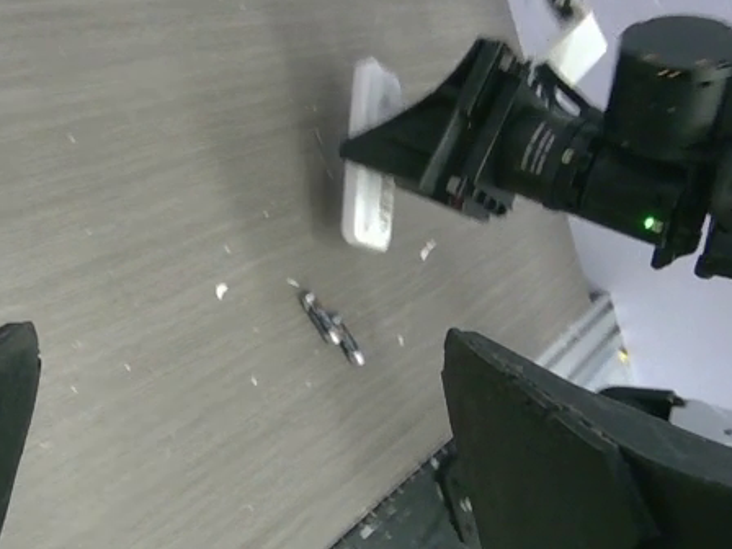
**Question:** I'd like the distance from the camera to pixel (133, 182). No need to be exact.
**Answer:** It's about 397 mm away.

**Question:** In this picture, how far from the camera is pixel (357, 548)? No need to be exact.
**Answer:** 509 mm.

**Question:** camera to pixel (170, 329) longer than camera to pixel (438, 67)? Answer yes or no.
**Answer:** No.

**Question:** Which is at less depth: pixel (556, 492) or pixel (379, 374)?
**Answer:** It looks like pixel (556, 492) is nearer.

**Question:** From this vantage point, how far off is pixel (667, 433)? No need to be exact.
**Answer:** Around 96 mm.

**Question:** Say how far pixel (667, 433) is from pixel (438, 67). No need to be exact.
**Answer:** Around 620 mm, point to point.

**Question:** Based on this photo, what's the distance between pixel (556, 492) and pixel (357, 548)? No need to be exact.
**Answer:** Roughly 443 mm.

